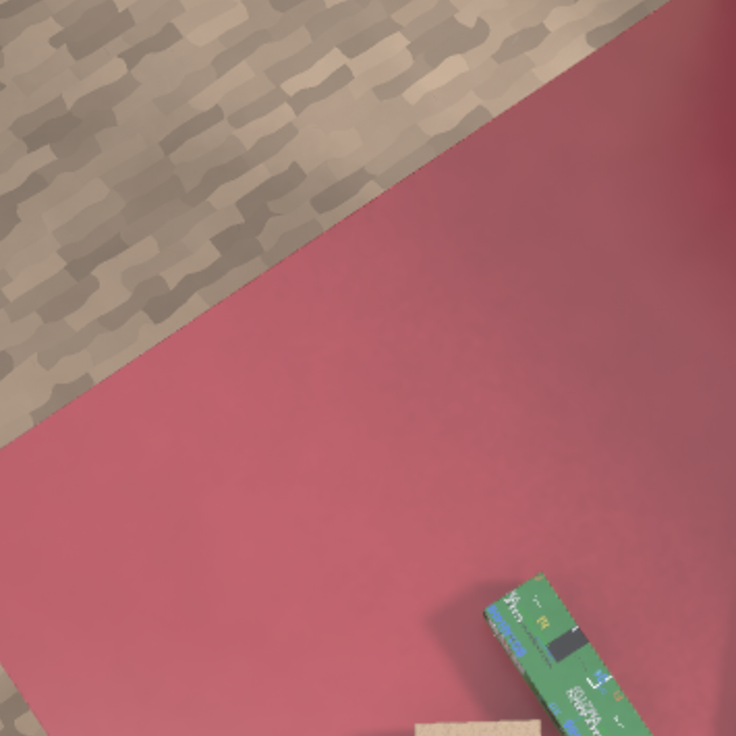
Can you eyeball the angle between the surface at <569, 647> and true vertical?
90 deg
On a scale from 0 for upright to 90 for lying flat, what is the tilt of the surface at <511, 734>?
90 deg
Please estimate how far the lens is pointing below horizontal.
71 deg
